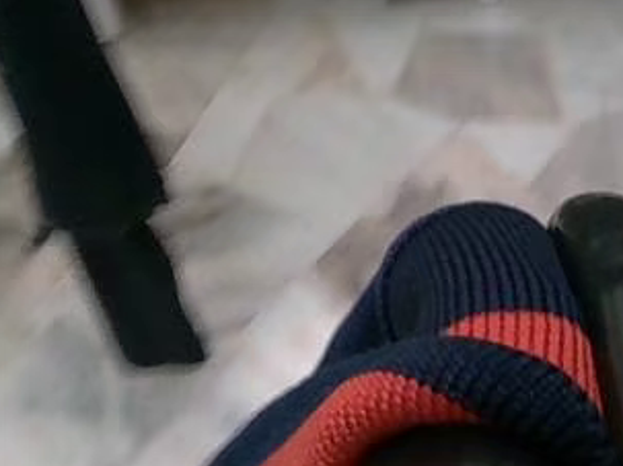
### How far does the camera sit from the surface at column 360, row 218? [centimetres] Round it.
It's 120 centimetres away.

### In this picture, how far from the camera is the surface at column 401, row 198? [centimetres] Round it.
Approximately 121 centimetres.

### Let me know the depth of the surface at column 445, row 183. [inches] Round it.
48 inches.

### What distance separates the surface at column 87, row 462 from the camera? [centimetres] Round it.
I'd estimate 100 centimetres.

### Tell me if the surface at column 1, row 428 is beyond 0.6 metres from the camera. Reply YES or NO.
YES

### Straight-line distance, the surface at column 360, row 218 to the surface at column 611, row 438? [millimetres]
It's about 1147 millimetres.

